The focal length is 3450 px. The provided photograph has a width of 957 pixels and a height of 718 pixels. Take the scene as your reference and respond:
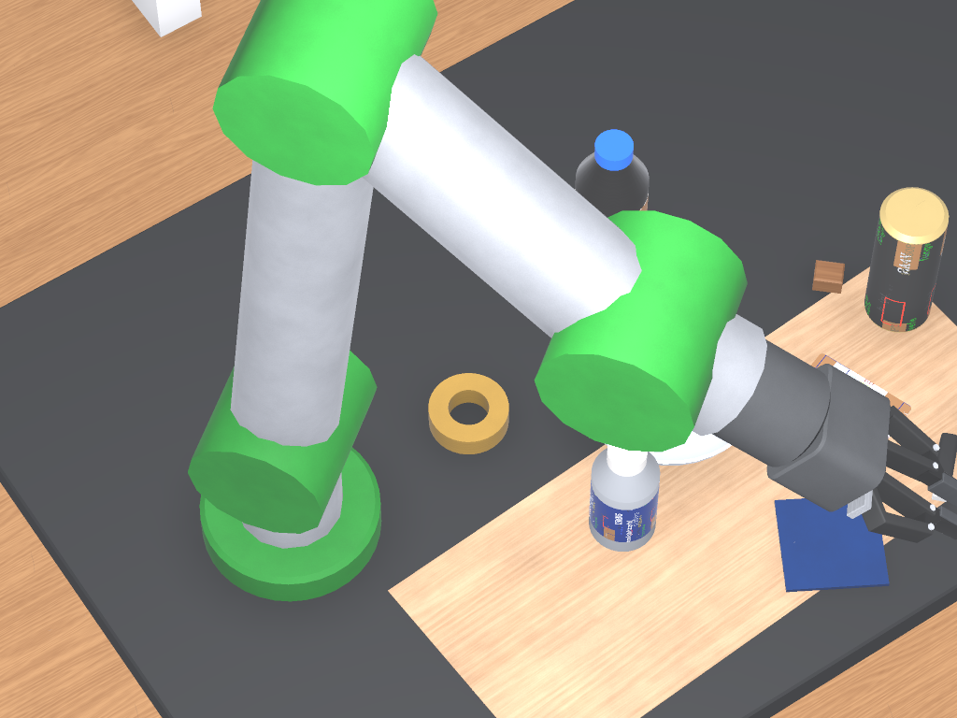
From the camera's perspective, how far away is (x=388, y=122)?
2098 millimetres

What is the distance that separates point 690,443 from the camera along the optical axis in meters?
2.69

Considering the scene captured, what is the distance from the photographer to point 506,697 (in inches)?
101.40

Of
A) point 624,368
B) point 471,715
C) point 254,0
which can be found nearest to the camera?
point 624,368

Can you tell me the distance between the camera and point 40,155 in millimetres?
3946

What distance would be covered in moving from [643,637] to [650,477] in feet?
0.41

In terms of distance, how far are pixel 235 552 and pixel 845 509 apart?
47.0cm

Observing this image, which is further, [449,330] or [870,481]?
[449,330]

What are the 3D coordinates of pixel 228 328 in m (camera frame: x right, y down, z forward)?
(-0.200, -0.024, 2.750)

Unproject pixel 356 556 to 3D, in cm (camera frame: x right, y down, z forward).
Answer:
(-9.2, 14.9, 260.4)

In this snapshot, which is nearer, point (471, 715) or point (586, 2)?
point (471, 715)

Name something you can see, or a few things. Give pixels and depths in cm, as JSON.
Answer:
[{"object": "bottle", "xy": [623, 498], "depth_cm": 257.6}, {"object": "block", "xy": [828, 277], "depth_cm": 275.5}]

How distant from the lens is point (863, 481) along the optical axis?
2228mm

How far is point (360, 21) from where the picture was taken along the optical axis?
6.835 ft

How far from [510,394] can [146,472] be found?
29.3 centimetres

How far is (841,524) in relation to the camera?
2650mm

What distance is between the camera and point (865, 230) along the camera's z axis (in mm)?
2800

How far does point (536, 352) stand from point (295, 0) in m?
0.70
